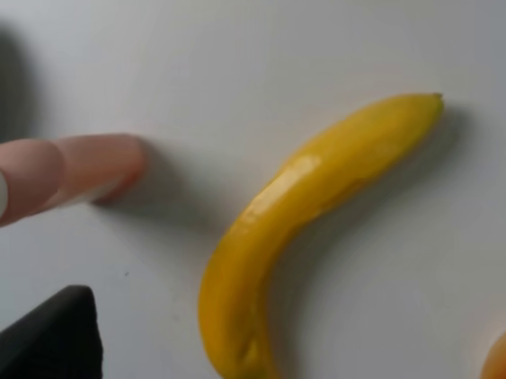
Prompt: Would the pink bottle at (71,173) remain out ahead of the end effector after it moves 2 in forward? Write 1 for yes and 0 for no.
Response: 1

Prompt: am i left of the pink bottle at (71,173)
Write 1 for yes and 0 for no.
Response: 0

